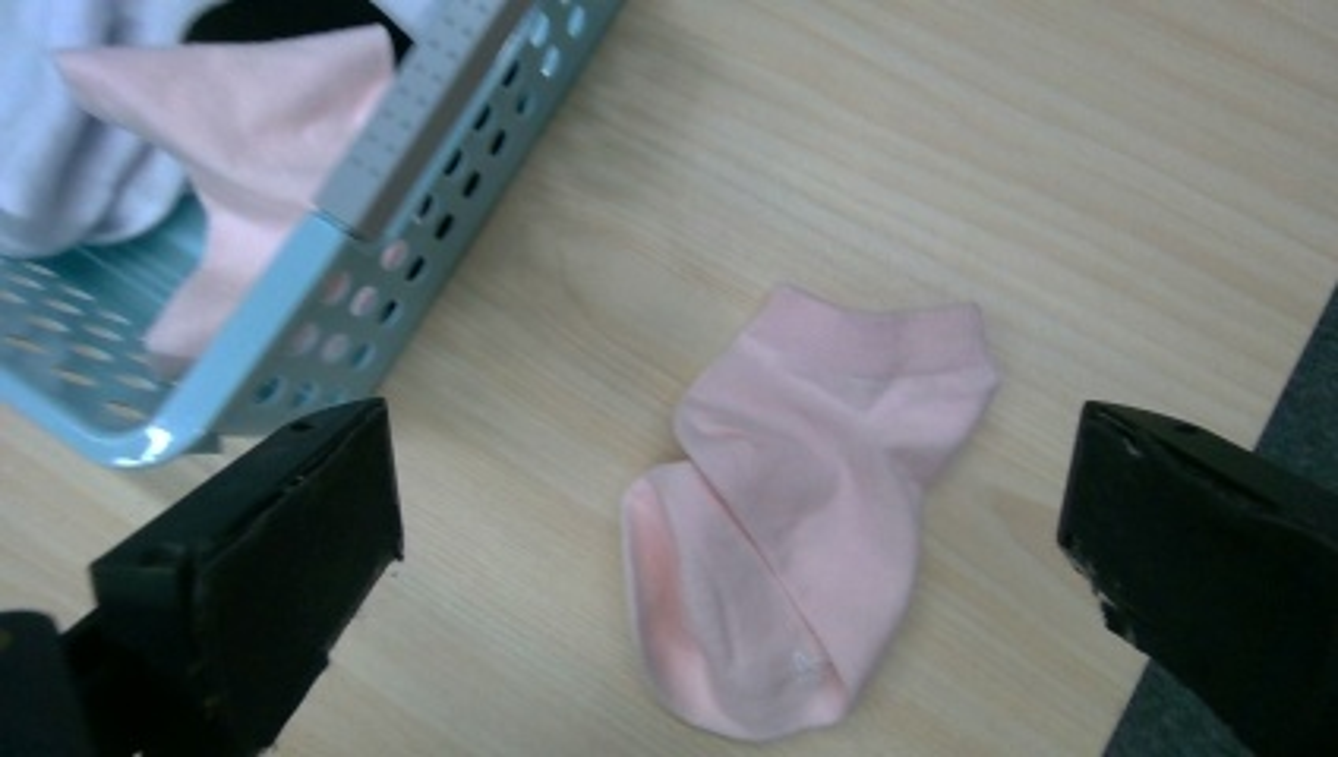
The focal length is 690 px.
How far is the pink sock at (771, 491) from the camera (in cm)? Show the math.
Physical size: about 7.3 cm
Opposite edges: (688, 458), (917, 549)
Size in pixels = sqrt((917 - 688)^2 + (549 - 458)^2) = 246 px
Depth = focal length * physical size / size in pixels = 690 * 7.3 / 246 = 20.5 cm
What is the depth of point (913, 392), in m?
0.207
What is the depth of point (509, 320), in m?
0.221
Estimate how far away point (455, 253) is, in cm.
21.8
